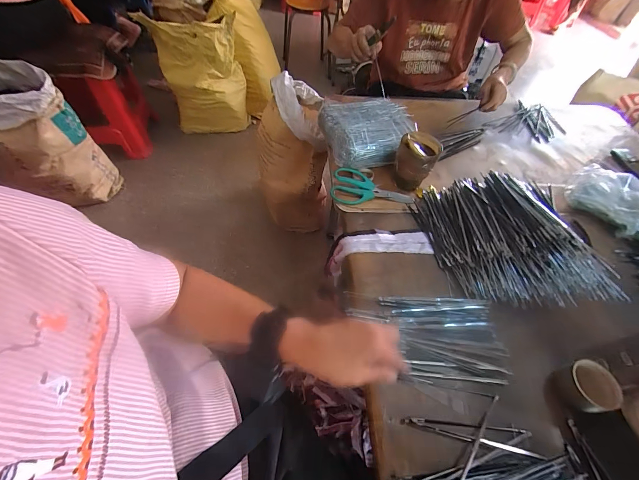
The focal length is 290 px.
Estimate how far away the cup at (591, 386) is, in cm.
41.5
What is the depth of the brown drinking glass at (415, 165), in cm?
64.4
